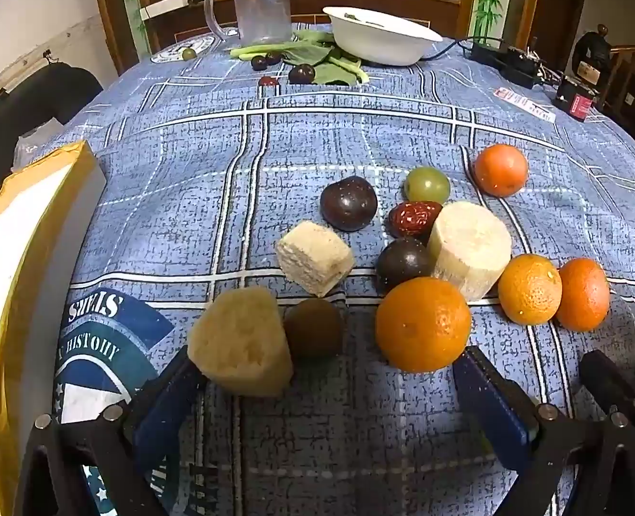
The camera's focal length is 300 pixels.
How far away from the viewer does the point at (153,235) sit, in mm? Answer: Roughly 150 mm from the viewpoint.
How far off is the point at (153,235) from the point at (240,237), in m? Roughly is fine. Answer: About 0.06 m apart.
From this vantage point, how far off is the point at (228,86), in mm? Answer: 271 mm from the camera.
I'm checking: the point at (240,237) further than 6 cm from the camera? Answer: yes
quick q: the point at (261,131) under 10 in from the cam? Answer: yes
